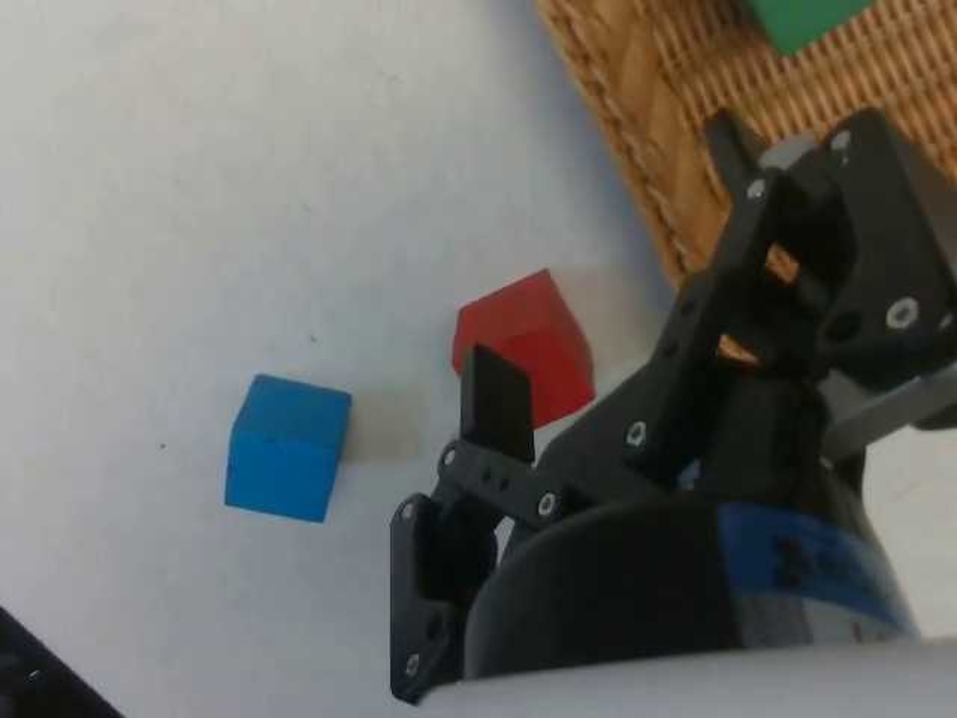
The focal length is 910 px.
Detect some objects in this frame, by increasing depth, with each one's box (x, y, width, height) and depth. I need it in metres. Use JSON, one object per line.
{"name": "wicker basket", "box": [537, 0, 420, 283], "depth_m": 0.349}
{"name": "red cube", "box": [453, 269, 142, 159], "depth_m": 0.392}
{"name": "blue cube", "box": [226, 375, 125, 147], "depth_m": 0.429}

